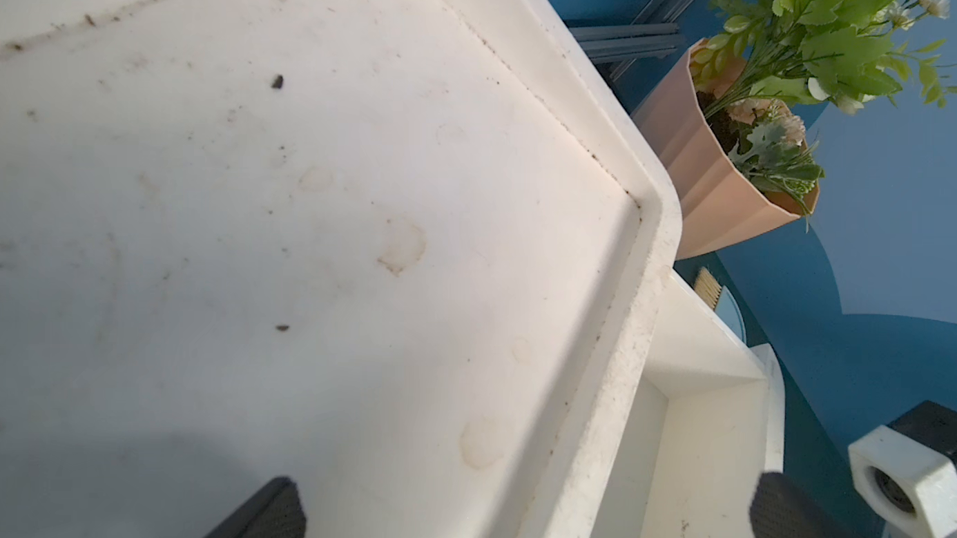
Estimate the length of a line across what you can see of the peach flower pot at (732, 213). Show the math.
Actual span ≈ 17.6 cm
Opposite edges: (679, 60), (739, 241)
Span in the image = √((739 − 679)² + (241 − 60)²) = 191 px
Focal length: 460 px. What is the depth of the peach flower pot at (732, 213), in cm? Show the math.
Depth = focal length × actual span / span in the image = 460 × 17.6 / 191 = 42.4 cm
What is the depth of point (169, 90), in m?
0.12
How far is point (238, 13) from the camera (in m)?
0.14
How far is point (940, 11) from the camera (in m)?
0.36
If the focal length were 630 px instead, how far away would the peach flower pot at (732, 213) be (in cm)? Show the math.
Depth = focal length × actual span / span in the image = 630 × 17.6 / 191 = 58.1 cm
